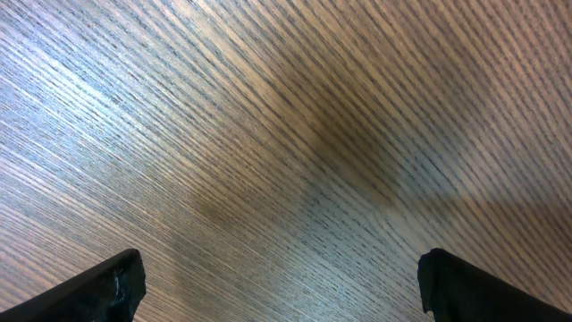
Prompt: depth from camera for the surface at (170, 208)
Response: Looks like 11.5 cm.

Prompt: Find which of the surface at (526, 295) and the surface at (197, 190) lies farther from the camera.
Response: The farther one is the surface at (197, 190).

Prompt: Compare the surface at (189, 197) with the surface at (382, 303): which one is closer to the camera?
Response: That's the surface at (189, 197).

Prompt: Estimate the real-world distance between the surface at (314, 180) and the surface at (475, 293).
Response: Best guess: 5.8 cm.

Prompt: ok so the surface at (314, 180) and the surface at (475, 293), which one is further away from the camera in this shot
Response: The surface at (314, 180), it's more distant.

